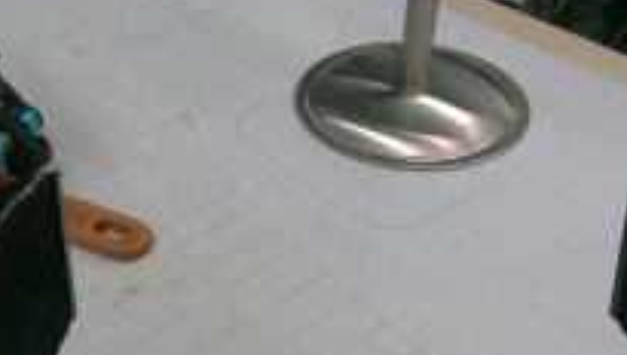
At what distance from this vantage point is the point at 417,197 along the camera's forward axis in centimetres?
36.2

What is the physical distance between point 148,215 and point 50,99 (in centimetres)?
14.9

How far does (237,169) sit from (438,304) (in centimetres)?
14.1

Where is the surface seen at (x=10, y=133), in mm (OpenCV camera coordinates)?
(-162, -24, 345)

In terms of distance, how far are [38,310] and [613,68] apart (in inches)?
18.39

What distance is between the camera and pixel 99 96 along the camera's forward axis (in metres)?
0.444

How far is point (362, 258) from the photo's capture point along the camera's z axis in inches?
12.81

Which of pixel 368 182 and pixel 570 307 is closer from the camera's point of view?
pixel 570 307

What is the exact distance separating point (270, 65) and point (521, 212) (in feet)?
0.688

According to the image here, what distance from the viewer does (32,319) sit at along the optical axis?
0.079 m

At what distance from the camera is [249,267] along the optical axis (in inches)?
12.58

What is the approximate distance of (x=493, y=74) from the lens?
450 mm

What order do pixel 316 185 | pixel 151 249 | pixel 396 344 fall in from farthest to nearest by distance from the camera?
pixel 316 185
pixel 151 249
pixel 396 344

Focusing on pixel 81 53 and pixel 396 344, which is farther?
pixel 81 53

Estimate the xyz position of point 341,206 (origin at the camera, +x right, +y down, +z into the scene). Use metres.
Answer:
(0.014, 0.016, 0.355)

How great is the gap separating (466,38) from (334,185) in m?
0.203

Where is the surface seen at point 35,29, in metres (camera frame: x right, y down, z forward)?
(-0.226, -0.120, 0.525)

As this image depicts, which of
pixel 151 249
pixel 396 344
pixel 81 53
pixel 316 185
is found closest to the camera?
pixel 396 344

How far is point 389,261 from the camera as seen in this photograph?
0.323 metres

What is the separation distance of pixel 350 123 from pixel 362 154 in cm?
2.9

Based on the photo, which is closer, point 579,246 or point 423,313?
point 423,313

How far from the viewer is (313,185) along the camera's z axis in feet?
1.211

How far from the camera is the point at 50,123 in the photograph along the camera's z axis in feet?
1.368
